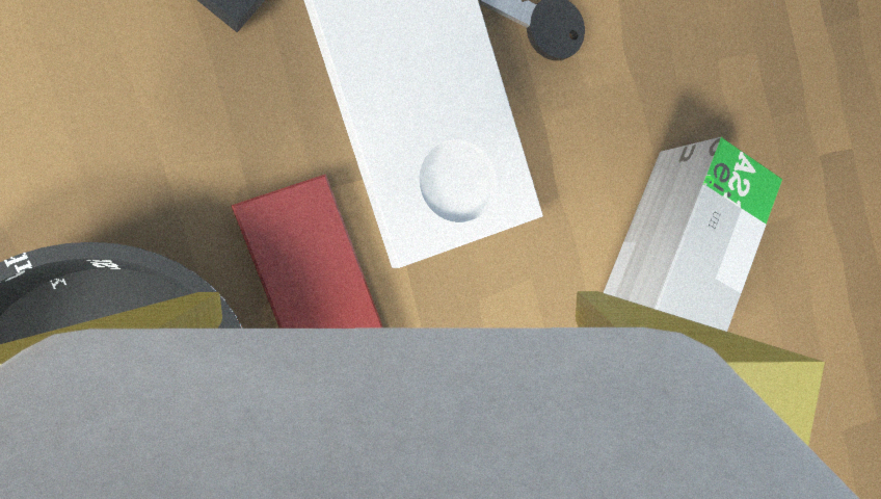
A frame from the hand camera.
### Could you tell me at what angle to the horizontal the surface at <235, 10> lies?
roughly 1°

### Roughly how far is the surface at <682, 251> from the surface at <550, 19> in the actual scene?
roughly 4.0 in

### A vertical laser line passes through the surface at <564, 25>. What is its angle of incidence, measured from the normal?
roughly 1°

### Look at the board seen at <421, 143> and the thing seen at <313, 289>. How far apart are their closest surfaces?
roughly 0.5 in

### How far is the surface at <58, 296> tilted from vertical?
roughly 90°

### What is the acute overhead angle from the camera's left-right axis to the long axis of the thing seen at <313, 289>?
roughly 69°

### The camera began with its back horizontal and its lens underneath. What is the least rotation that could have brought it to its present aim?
roughly 19°

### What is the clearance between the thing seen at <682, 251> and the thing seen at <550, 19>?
roughly 2.2 in

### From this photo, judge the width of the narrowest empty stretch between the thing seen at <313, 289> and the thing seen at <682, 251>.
roughly 3.3 in

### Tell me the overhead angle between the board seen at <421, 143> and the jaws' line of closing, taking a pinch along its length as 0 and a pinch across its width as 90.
roughly 71°

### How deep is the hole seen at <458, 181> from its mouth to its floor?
roughly 0.2 in

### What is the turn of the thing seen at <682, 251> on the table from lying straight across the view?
roughly 64°

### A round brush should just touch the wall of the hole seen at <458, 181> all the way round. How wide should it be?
roughly 1.2 in

